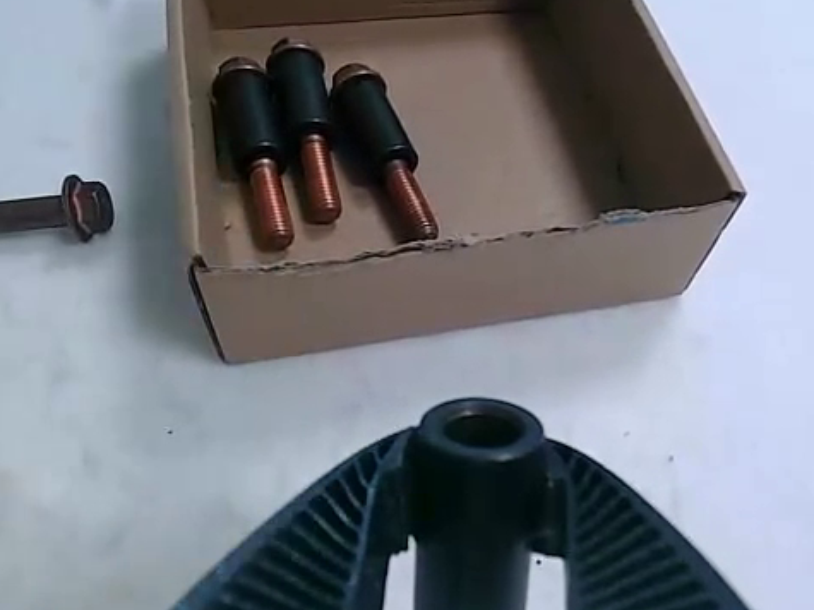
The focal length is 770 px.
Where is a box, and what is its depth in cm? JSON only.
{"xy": [458, 285], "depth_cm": 21.6}
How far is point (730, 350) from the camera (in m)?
0.25
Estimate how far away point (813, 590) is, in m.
0.21
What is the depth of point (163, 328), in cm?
22.9
